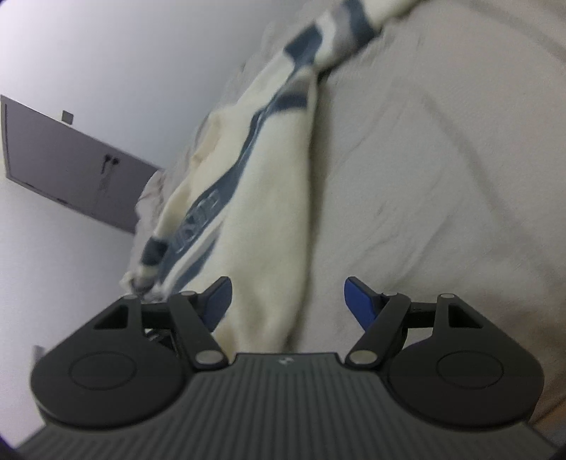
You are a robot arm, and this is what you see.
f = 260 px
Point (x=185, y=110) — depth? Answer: 127.3 cm
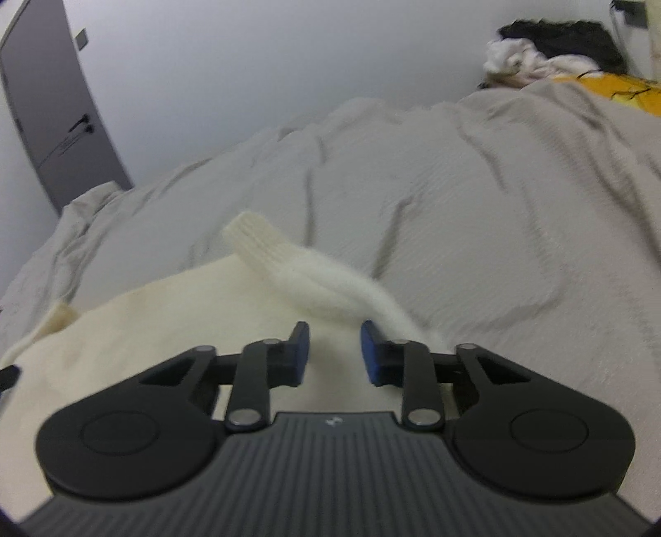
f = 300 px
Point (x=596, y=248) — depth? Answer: 17.6 cm
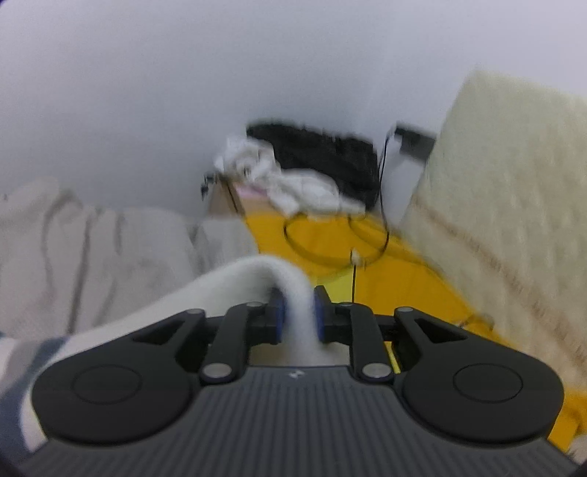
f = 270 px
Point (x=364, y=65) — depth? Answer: 86.5 cm
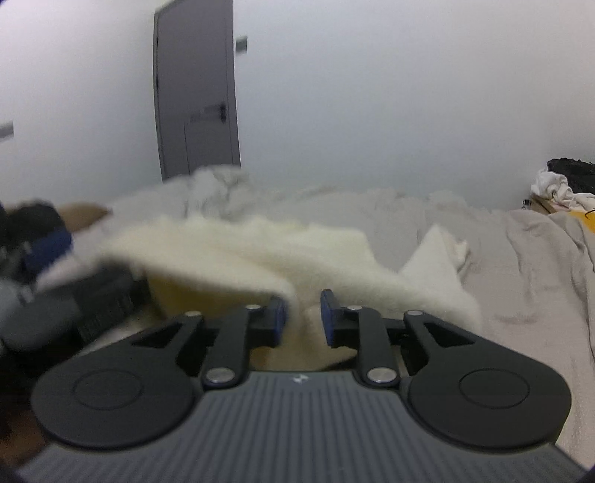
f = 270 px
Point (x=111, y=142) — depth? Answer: 162.0 cm
